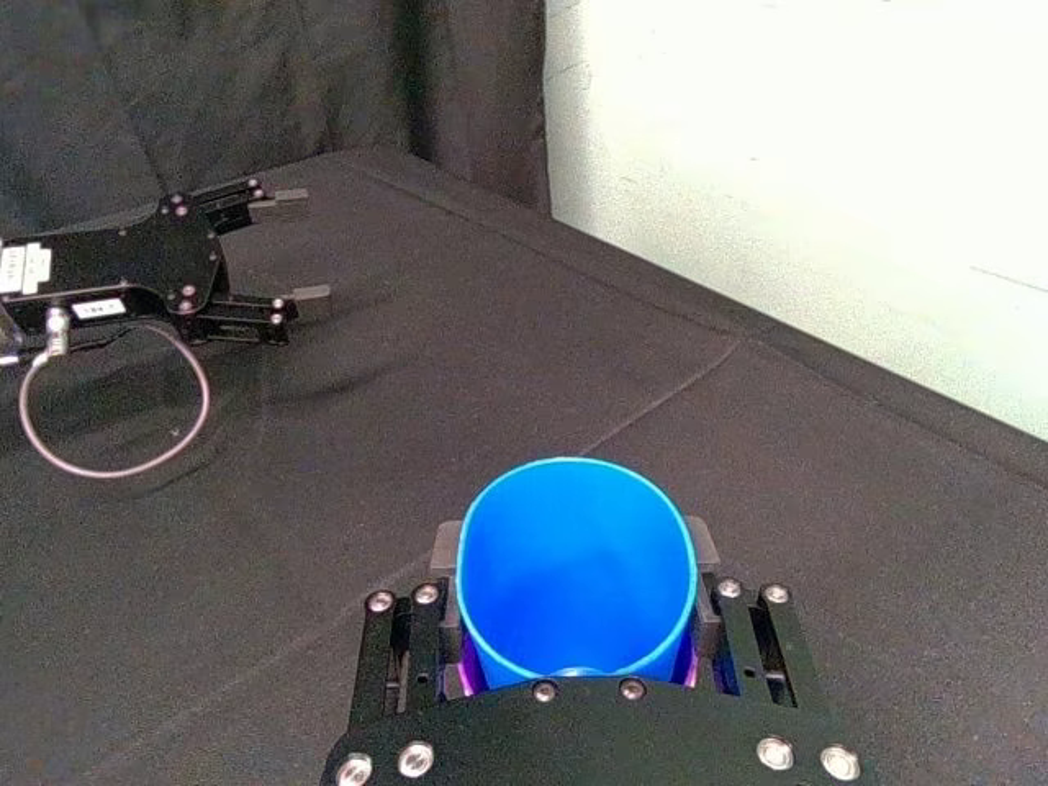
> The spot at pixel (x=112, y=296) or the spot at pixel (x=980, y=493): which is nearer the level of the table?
spot at pixel (x=980, y=493)
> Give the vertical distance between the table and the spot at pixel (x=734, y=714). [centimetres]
14.5
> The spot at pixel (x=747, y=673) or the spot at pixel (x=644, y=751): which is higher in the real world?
spot at pixel (x=644, y=751)
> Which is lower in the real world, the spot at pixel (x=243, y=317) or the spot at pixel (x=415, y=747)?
spot at pixel (x=243, y=317)
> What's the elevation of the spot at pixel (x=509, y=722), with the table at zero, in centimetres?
14.6
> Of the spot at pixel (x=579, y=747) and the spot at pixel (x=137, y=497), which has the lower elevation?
spot at pixel (x=137, y=497)
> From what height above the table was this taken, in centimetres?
25.0
